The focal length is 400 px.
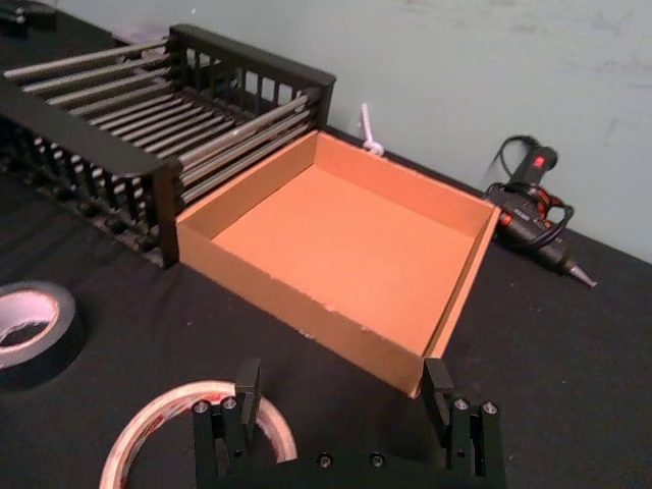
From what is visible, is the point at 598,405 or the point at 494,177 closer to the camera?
the point at 598,405

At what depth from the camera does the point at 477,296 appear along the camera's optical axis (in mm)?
331

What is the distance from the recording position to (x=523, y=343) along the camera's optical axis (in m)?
0.30

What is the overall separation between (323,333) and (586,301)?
0.24 m

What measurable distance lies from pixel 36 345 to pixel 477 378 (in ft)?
0.87

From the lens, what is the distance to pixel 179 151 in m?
0.41

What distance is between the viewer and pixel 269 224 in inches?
13.96

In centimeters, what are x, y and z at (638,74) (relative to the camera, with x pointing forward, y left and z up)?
(35.1, -27.3, 15.5)

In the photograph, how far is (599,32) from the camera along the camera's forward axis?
0.35 metres

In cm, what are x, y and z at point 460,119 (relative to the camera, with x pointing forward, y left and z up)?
(44.8, -14.8, 14.7)

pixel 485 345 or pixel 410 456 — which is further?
pixel 485 345

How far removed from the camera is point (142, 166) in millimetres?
241

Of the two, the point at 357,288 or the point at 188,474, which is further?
the point at 357,288

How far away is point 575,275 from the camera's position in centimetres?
36.5

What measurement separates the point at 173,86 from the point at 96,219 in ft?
0.80

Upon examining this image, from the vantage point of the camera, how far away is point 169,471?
0.658 ft

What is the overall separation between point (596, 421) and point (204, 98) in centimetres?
49.6
